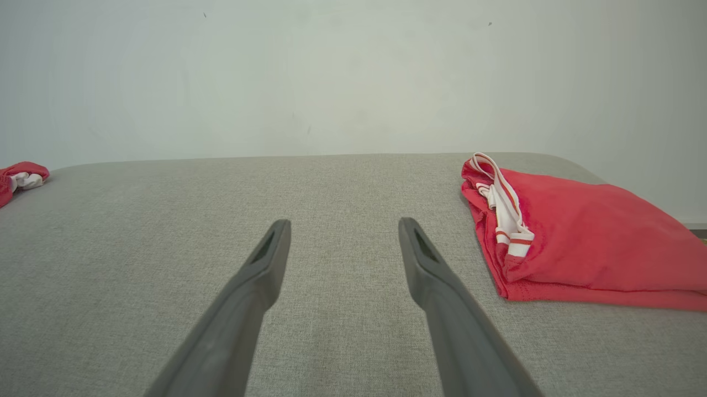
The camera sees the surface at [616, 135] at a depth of 60.6 cm.
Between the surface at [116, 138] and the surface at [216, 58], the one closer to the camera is the surface at [216, 58].
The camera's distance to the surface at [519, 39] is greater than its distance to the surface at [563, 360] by 35.2 cm.
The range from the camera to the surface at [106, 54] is 57.1 cm.
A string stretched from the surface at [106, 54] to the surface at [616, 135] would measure 119.3 cm.
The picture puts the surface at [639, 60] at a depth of 51.9 cm.
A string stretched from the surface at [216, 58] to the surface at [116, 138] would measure 36.9 cm.
